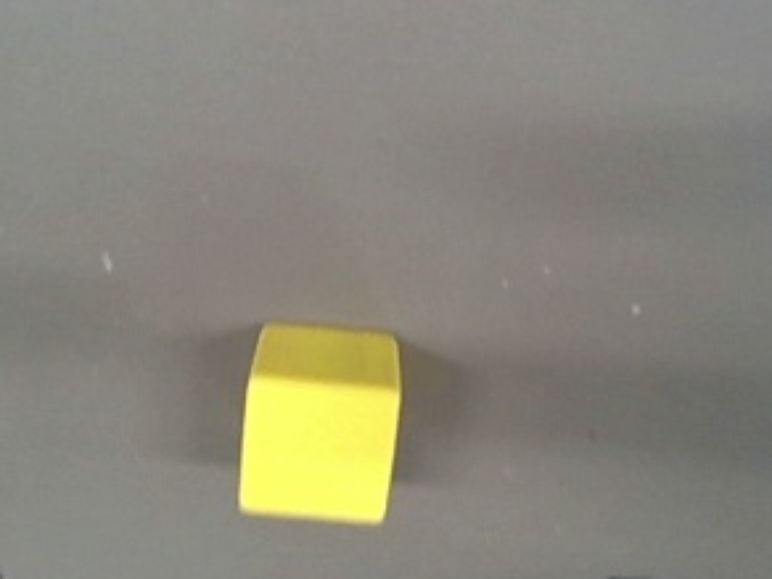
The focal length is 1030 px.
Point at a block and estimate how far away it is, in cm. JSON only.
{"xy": [318, 426], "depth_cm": 33.3}
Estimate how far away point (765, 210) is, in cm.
36.3
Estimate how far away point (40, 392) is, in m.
0.385
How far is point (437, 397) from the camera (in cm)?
38.5
